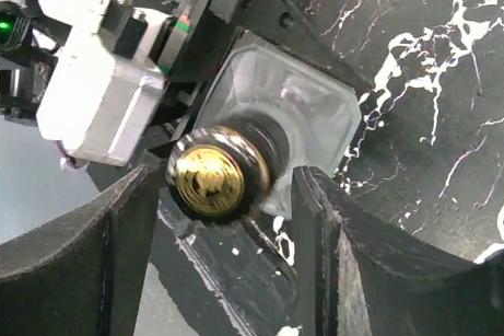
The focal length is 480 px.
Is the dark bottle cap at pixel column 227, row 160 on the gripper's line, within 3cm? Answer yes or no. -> yes
